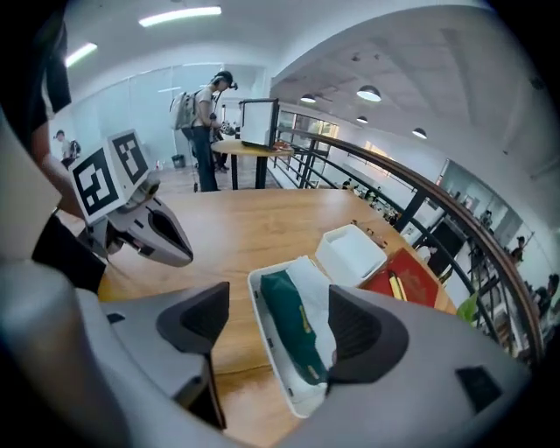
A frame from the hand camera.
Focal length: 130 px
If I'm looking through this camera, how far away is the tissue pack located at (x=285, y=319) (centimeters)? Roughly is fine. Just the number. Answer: 14
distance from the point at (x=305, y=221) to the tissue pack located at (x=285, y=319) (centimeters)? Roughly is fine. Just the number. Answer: 32
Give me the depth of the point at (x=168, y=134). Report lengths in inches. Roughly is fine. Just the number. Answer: 79
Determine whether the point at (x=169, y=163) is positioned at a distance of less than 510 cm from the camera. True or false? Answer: true
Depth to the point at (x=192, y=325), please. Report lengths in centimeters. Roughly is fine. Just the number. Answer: 5
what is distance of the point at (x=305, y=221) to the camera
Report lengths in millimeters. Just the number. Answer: 420
